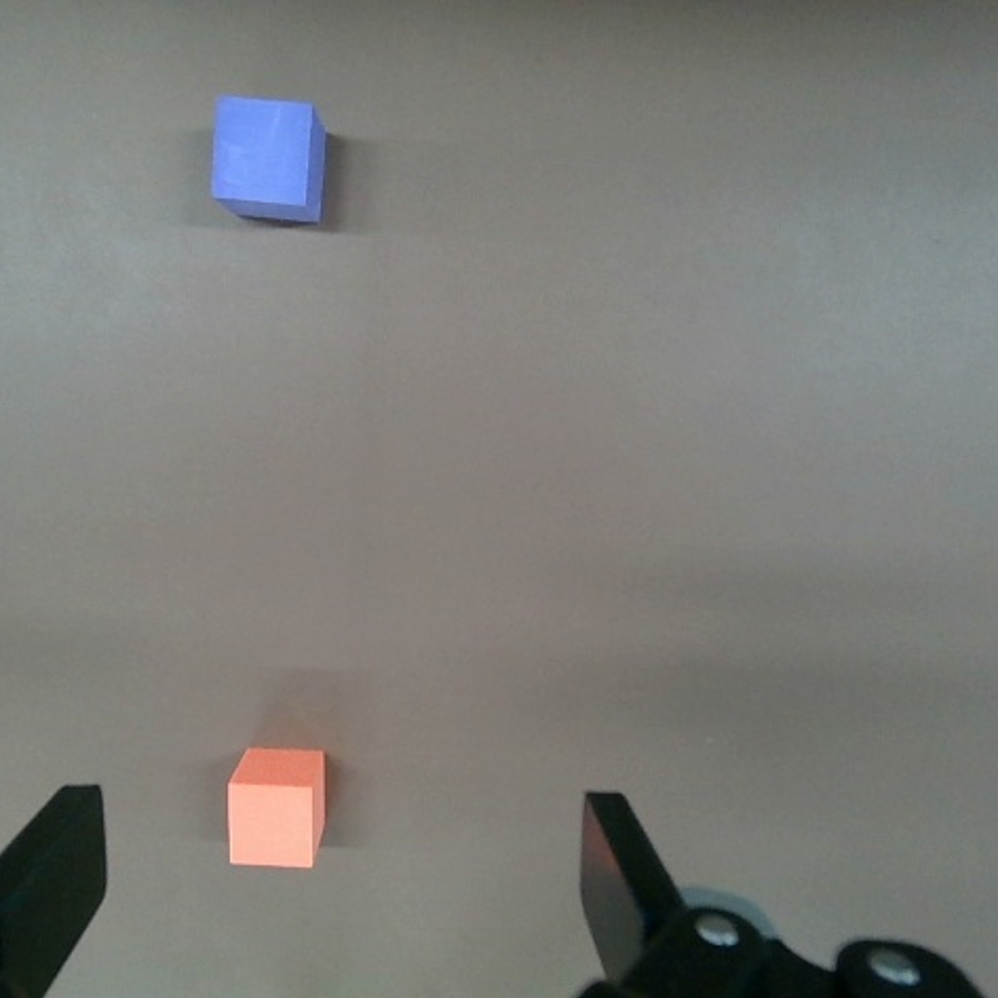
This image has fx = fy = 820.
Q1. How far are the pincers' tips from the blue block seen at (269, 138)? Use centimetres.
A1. roughly 44.8 centimetres

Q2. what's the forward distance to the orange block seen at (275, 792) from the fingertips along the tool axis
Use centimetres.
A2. roughly 39.4 centimetres

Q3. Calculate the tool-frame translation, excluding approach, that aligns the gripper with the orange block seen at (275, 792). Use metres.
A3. 0.077 metres to the left, 0.187 metres down

